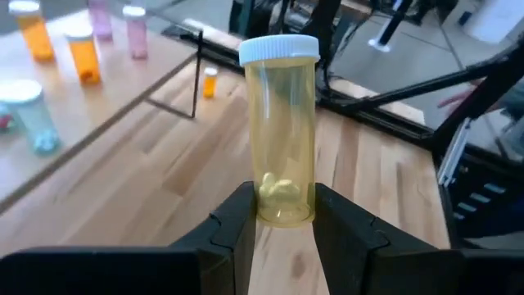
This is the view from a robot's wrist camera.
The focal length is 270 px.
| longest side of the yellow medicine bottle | 6.7 centimetres. |
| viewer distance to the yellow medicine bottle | 9.3 centimetres. |
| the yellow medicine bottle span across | 2.4 centimetres. |
